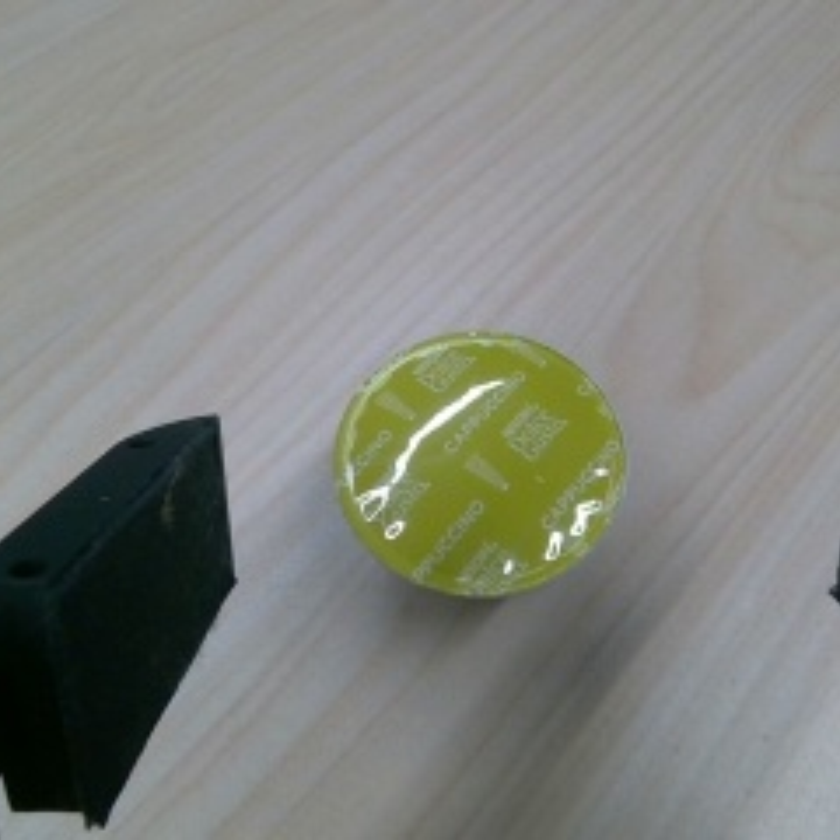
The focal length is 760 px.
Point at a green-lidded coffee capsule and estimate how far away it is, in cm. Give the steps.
Pixel: (481, 439)
Endpoints: (337, 465), (624, 465)
Apparent size = 624 - 337 = 287 px
Physical size ≈ 5.2 cm
Distance = focal length × physical size / apparent size = 760 × 5.2 / 287 = 13.8 cm
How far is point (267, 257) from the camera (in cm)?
21.0
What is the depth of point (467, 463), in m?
0.14
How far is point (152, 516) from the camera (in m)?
0.08
